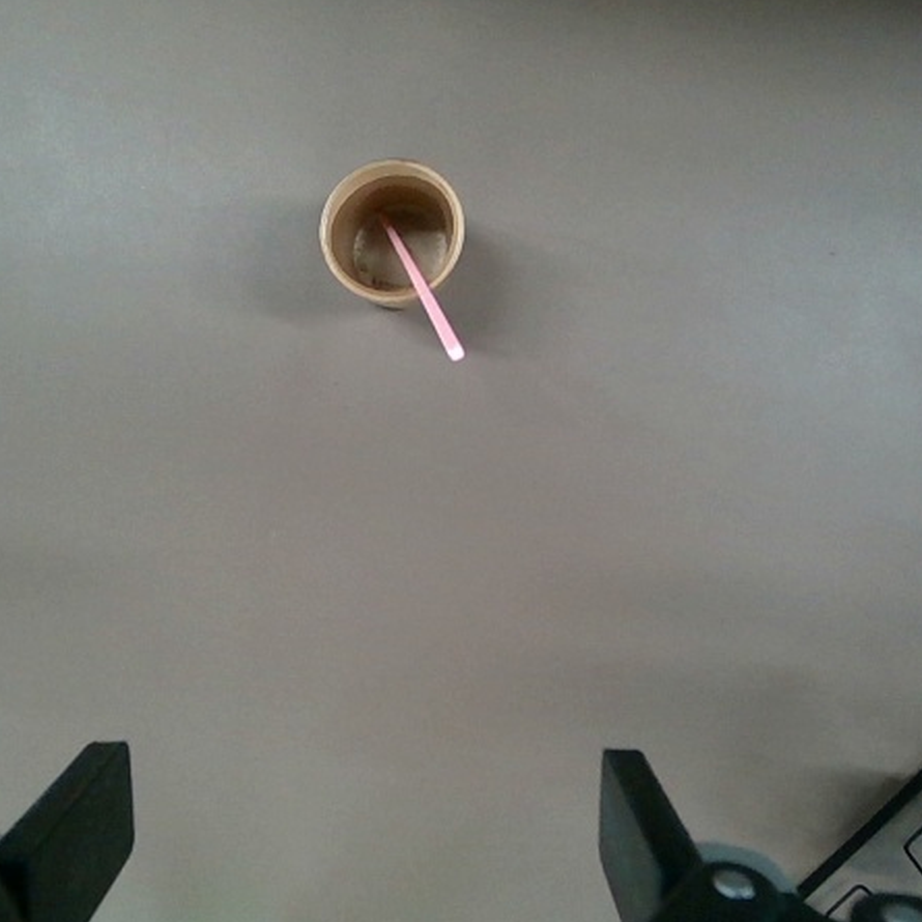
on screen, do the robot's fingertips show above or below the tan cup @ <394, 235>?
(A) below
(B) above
(A) below
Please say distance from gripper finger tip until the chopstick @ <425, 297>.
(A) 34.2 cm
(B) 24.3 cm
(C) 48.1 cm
(A) 34.2 cm
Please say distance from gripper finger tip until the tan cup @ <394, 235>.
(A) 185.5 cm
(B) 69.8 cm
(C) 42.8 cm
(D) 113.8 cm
(C) 42.8 cm
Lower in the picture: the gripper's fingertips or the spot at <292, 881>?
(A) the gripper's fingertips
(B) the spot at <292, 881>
(B) the spot at <292, 881>
